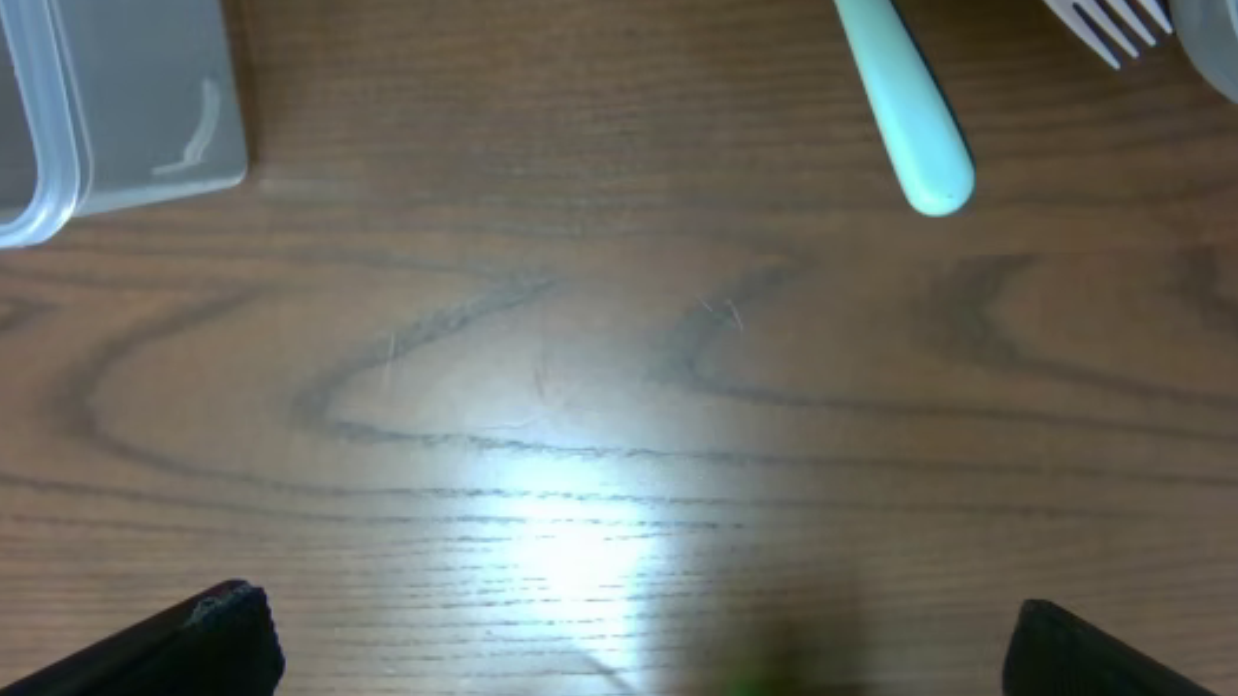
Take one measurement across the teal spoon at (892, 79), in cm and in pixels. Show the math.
True span ≈ 1.9 cm
Endpoints: (867, 91), (926, 66)
Span in pixels = √((926 − 867)² + (91 − 66)²) = 64 px
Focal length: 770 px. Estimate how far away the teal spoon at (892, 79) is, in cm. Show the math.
Depth = focal length × true span / span in pixels = 770 × 1.9 / 64 = 22.9 cm
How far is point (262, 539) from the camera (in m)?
0.30
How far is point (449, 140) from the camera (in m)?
0.26
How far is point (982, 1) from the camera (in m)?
0.23
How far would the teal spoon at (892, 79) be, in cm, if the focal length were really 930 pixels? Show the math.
Depth = focal length × true span / span in pixels = 930 × 1.9 / 64 = 27.6 cm
